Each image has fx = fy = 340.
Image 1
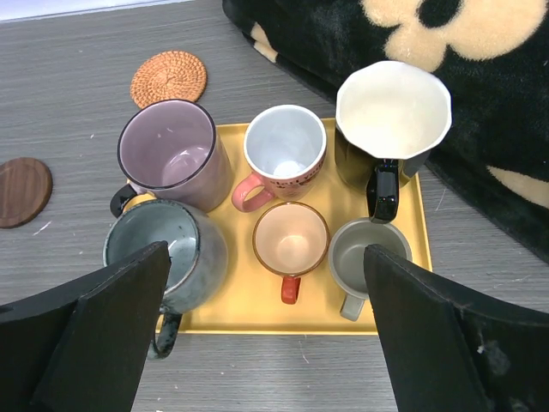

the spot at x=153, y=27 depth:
46.2 centimeters
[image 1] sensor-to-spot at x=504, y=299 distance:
29.9 centimeters
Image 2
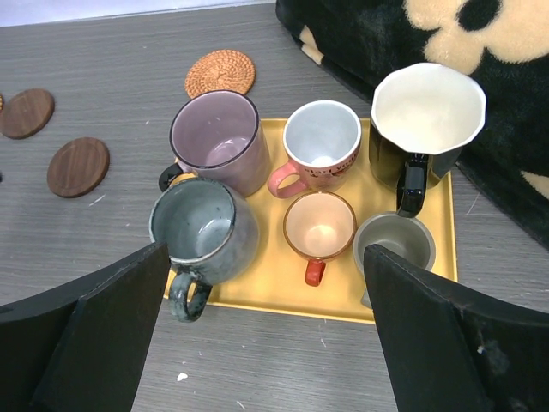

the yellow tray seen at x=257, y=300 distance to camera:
34.0 centimeters
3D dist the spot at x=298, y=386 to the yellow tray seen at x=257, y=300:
8.6 centimeters
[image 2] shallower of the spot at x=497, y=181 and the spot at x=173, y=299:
the spot at x=173, y=299
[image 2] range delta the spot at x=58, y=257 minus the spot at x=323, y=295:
7.7 centimeters
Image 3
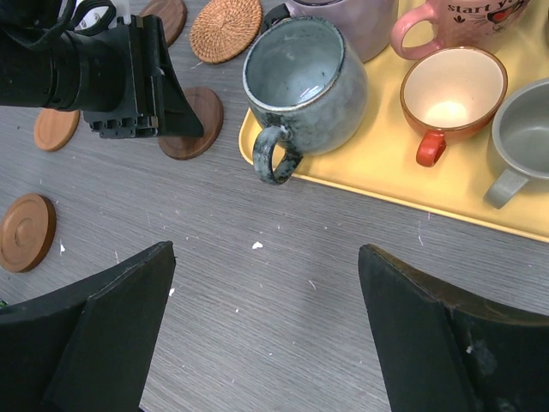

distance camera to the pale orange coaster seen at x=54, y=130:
49.1 centimeters
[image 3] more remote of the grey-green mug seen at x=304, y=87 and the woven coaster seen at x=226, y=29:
the woven coaster
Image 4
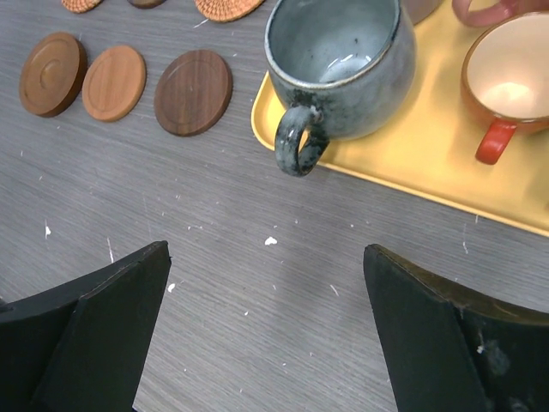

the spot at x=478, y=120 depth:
20.1 centimeters
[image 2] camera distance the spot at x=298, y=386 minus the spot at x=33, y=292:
-8.8 centimeters
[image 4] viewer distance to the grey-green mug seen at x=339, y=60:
26.9 centimeters
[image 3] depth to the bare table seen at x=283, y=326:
29.3 centimeters
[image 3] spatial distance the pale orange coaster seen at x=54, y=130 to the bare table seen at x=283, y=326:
44.2 centimeters
